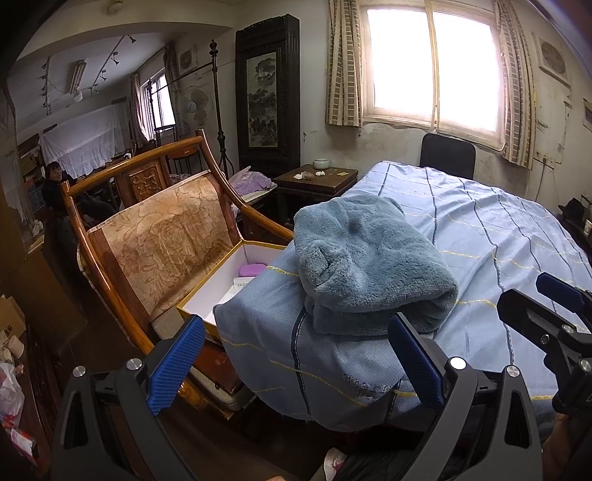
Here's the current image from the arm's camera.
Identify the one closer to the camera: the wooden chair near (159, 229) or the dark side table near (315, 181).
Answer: The wooden chair
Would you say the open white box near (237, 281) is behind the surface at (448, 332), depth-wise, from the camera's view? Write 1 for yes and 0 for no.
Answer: 1
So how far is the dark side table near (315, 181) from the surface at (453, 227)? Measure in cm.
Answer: ~117.7 cm
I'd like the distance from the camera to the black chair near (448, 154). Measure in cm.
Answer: ~125.1 cm
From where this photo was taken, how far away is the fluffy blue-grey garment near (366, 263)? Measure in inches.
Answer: ~9.3 in
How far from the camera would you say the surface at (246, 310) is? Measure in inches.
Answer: ~11.2 in
